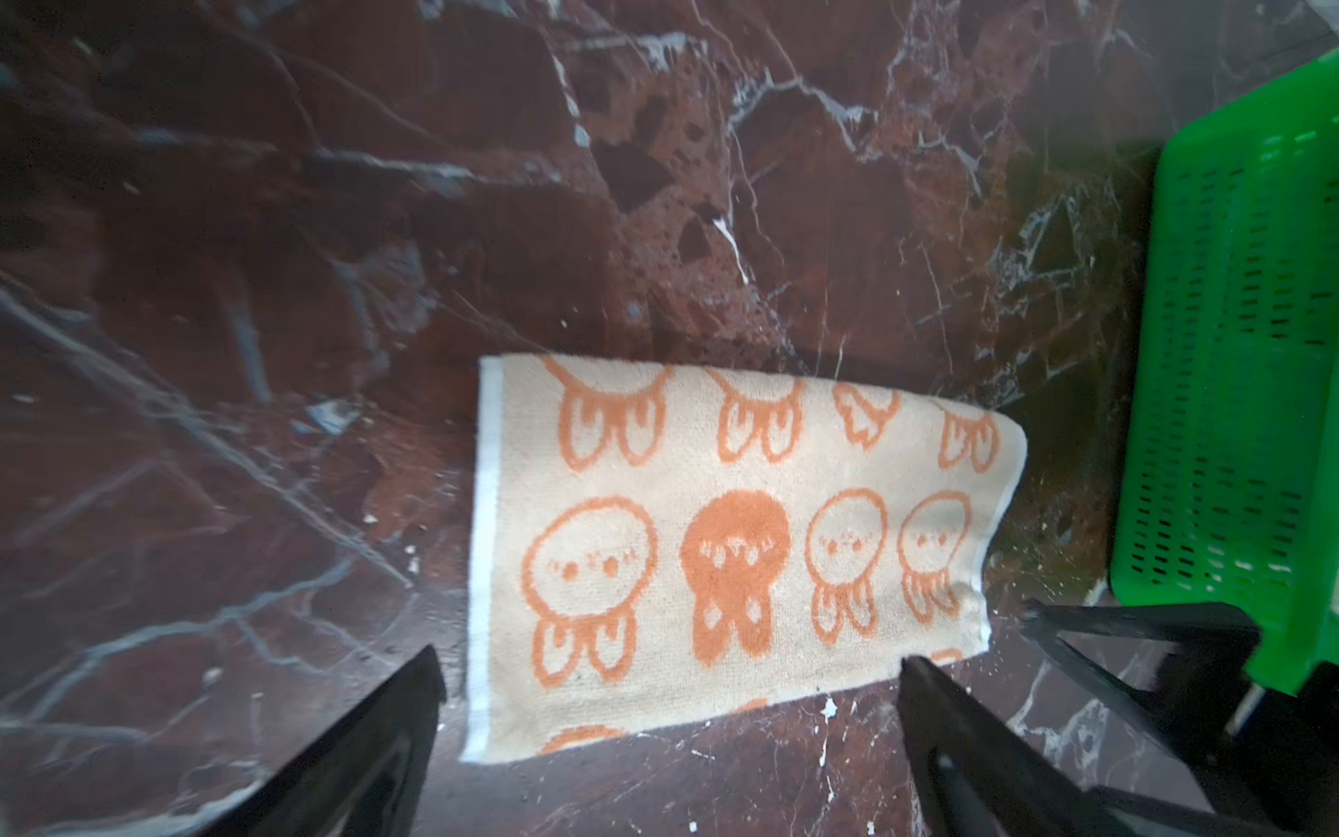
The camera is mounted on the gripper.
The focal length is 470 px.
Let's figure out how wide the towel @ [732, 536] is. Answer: 13.0 centimetres wide.
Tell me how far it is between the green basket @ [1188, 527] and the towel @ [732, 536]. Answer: That's roughly 30.1 centimetres.
